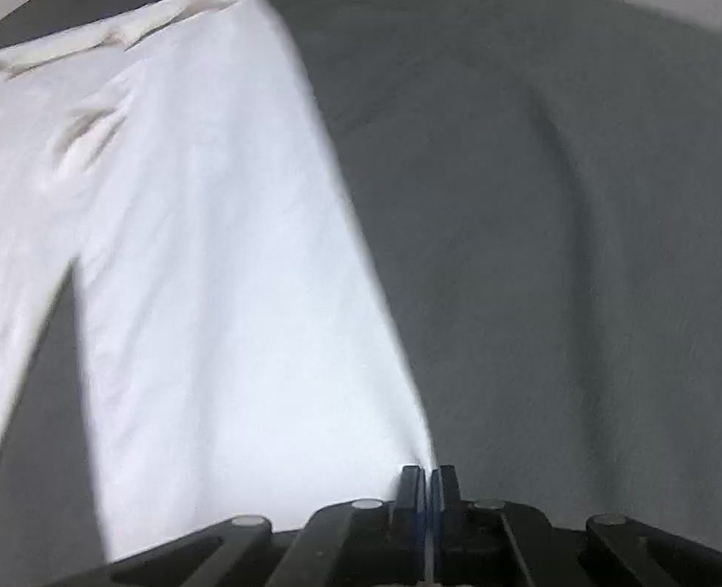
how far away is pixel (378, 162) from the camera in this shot 0.223 m
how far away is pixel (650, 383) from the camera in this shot 0.142 m
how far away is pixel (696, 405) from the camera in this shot 0.135 m
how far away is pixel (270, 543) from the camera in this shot 0.085 m
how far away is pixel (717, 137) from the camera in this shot 0.224 m
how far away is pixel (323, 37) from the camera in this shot 0.324 m
